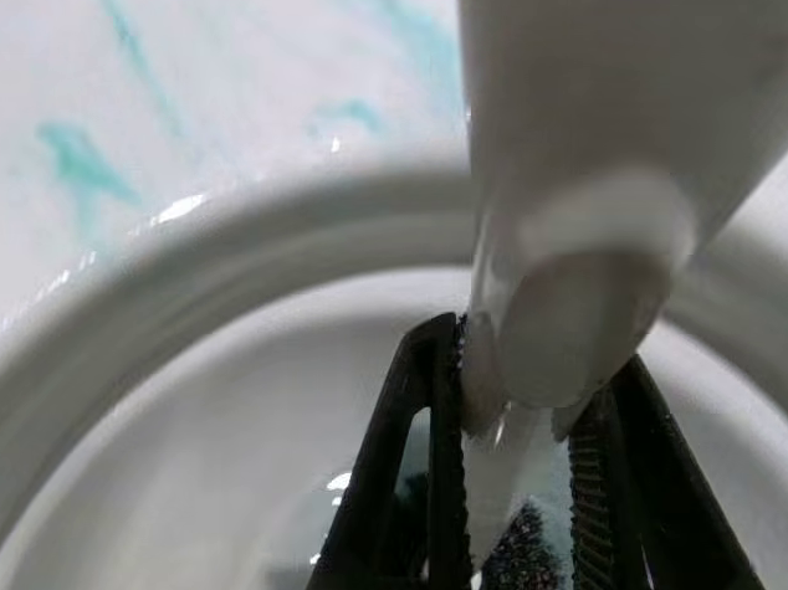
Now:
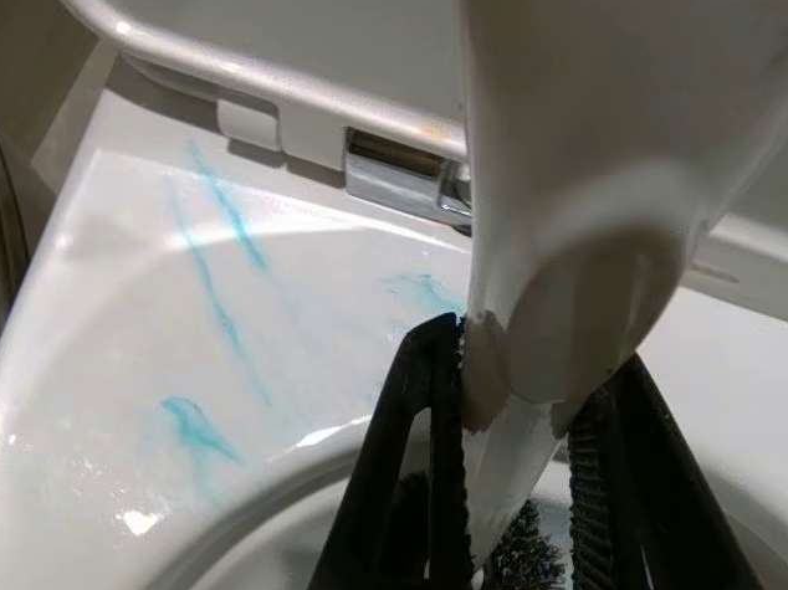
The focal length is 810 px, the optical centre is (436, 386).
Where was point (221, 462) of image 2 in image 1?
[114, 205]
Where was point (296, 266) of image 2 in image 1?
out of view
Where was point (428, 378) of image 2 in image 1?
on the gripper
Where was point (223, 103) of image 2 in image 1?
out of view
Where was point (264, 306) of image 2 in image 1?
[175, 15]
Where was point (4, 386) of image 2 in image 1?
out of view
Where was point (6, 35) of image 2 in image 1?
out of view
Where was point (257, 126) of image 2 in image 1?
out of view
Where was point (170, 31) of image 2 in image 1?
out of view
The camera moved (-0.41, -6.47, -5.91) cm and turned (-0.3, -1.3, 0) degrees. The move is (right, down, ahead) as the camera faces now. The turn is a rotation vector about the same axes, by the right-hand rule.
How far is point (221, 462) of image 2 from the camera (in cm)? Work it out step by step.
Match in image 1: (114, 205)
Lens distortion: small
Corrected for the turn = (114, 205) rotated by (0.3, 1.3, 0) degrees = (135, 202)
Shift in y = 202 - 462 = -260 px
Pixels from centre = 202 - 386 = -184 px
Depth = (focal length · move down - pixels from centre · move ahead) / shift = (810 · (-6.47) - (-184) · (-5.91)) / (-260) = (-5240.7 - 1087.44) / (-260) = -6328.14 / (-260) = 24.3 cm
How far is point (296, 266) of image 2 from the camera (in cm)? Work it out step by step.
Match in image 1: out of view, so can't triangulate
Depth ≈ 25.5 cm
